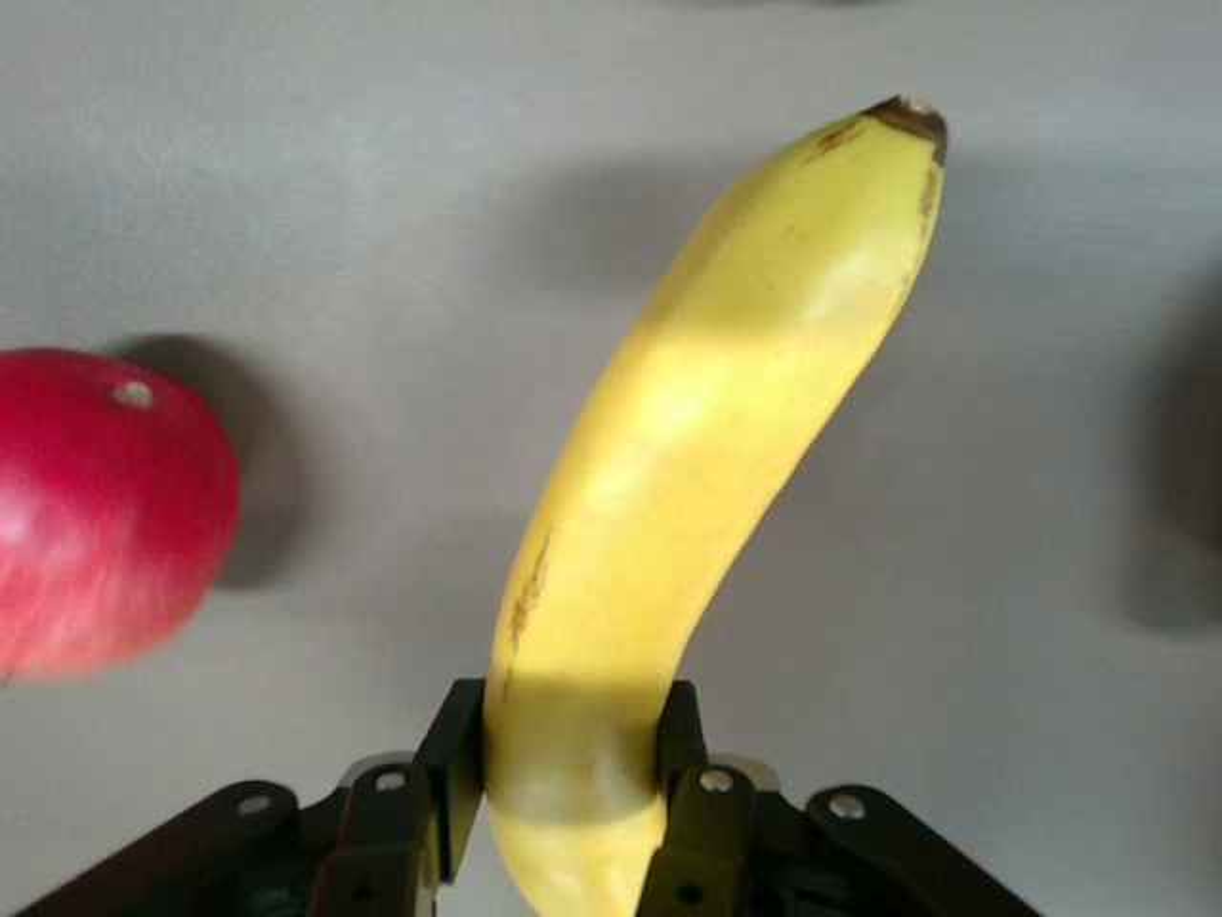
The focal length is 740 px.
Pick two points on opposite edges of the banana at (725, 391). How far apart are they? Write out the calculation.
Actual span ≈ 14.5 cm
Opposite edges: (512, 875), (847, 117)
Apparent span = √((847 − 512)² + (875 − 117)²) = 829 px
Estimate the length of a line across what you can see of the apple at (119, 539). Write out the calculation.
Actual span ≈ 7.1 cm
Opposite edges: (119, 360), (119, 661)
Apparent span = 661 − 360 = 301 px
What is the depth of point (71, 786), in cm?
25.7
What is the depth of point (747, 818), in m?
0.108
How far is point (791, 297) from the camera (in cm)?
10.6
